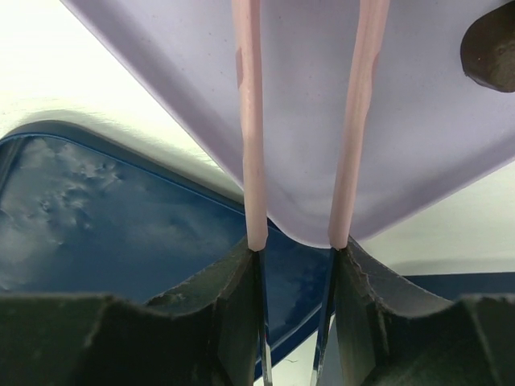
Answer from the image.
To move the chocolate at (509, 38) toward the middle of the image, do I slide it right or left? left
Would packing the chocolate at (509, 38) away shrink the tally of items right of the gripper in the camera's view? yes
